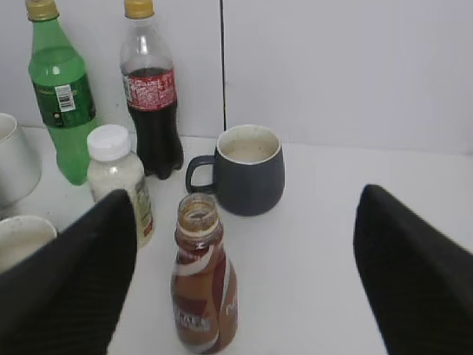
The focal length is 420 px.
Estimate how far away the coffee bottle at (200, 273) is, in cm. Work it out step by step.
Real span ≈ 5.0 cm
Opposite edges: (172, 275), (234, 272)
Span in the image = √((234 − 172)² + (275 − 272)²) = 62 px
Distance from the camera = focal length × real span ÷ span in the image = 420 × 5.0 ÷ 62 = 33.9 cm
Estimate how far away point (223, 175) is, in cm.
48.0
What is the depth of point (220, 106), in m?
0.606
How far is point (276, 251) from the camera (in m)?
0.464
